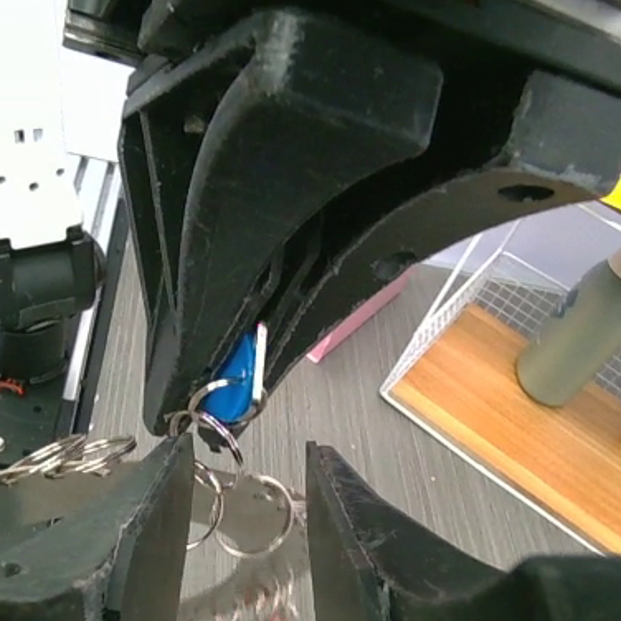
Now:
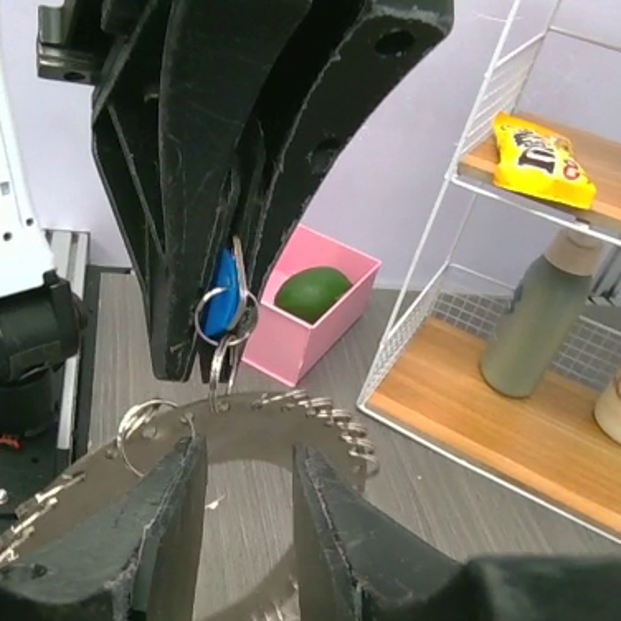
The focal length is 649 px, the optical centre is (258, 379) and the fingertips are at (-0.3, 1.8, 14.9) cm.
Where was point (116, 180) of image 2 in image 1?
[139, 192]
